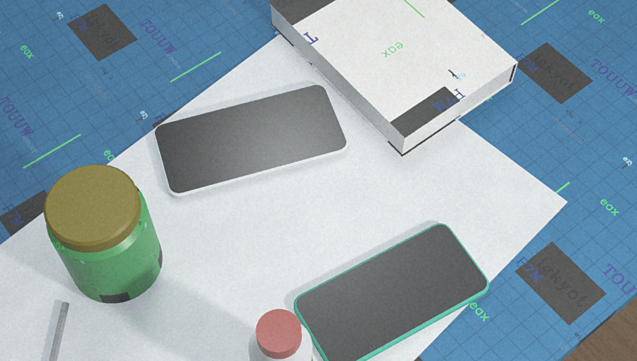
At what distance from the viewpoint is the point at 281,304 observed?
67.9cm

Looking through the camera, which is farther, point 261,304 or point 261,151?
point 261,151

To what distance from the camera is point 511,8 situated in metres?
0.844

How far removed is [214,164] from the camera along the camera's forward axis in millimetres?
738

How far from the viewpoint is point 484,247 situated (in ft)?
2.317

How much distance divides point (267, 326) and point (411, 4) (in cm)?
37.2

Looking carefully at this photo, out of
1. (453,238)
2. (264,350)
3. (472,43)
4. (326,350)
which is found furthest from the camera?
(472,43)

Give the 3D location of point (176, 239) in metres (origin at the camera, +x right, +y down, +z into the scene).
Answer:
(-0.116, 0.048, 0.710)

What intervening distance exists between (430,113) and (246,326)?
0.781 ft

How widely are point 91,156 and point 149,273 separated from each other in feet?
0.474

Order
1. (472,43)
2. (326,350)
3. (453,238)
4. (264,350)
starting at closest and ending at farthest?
(264,350) → (326,350) → (453,238) → (472,43)

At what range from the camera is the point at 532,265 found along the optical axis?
0.700m

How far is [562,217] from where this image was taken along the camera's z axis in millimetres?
723

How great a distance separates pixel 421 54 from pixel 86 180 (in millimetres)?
321

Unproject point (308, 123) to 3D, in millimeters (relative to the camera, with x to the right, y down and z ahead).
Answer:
(-9, -50, 760)

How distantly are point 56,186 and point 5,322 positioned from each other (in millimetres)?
131

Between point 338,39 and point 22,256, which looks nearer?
point 22,256

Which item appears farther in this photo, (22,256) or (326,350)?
(22,256)

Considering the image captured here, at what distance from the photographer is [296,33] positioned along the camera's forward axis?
2.612 ft

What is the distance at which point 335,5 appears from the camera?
31.63 inches

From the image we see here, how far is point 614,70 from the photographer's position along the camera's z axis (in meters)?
0.805

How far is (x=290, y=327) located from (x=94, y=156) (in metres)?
0.285

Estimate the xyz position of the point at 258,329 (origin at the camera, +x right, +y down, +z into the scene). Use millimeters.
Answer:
(-39, 97, 564)
